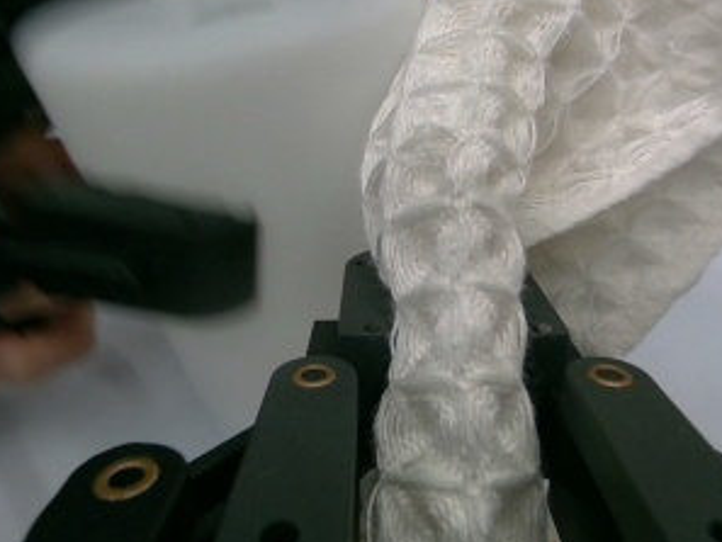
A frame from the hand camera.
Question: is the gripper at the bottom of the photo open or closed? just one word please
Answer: closed

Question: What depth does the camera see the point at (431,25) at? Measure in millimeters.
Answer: 88

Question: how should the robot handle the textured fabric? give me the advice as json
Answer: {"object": "textured fabric", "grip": "gentle but firm", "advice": "move slowly and keep the loose folds from snagging on the gripper joints"}

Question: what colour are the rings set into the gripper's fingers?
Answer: brassy gold

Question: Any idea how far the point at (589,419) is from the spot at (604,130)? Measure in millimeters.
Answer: 64

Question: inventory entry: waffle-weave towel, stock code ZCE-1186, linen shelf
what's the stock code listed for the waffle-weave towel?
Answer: the stock code is ZCE-1186.

